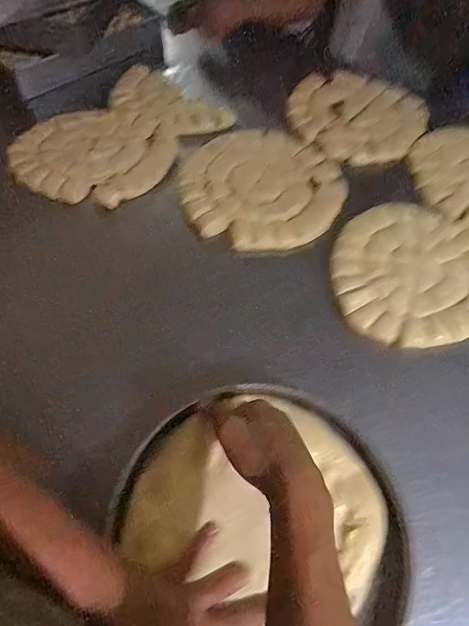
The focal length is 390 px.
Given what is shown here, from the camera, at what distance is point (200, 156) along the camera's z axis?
759 millimetres

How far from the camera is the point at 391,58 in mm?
927

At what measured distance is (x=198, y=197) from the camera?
0.693 metres

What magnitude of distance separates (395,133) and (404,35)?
27.9 cm

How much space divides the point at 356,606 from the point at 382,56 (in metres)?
1.083

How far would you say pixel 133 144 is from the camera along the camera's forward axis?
74.2 centimetres

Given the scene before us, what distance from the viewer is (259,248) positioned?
660mm

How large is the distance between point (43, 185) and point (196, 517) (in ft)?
1.963

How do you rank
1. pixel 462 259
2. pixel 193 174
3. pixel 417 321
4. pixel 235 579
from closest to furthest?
pixel 235 579, pixel 417 321, pixel 462 259, pixel 193 174

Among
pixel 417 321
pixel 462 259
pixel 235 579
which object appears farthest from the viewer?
pixel 462 259

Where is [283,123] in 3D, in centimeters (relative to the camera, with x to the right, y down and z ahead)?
(10.3, -39.4, 81.4)

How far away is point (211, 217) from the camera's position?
67.9cm

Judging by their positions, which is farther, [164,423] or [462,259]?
[462,259]

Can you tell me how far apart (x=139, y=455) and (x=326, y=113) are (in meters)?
0.774

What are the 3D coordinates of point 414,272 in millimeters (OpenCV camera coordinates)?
(292, -66, 631)

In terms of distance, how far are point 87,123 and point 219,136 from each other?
10.25 inches

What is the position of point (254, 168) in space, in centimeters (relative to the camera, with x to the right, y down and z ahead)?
(3.8, -27.4, 74.0)

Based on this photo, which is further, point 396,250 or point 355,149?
point 355,149

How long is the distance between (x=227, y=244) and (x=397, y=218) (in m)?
0.308

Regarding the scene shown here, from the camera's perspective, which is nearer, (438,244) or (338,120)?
(438,244)

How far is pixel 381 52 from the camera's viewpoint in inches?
36.66

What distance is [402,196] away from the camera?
71.7cm

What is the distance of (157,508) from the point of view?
17.27 inches
